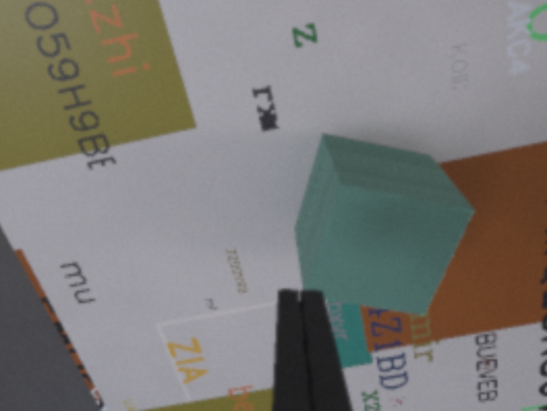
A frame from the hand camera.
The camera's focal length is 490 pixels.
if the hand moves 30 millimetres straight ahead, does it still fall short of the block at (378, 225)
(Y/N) Y
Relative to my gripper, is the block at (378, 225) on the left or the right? Right, that's it.
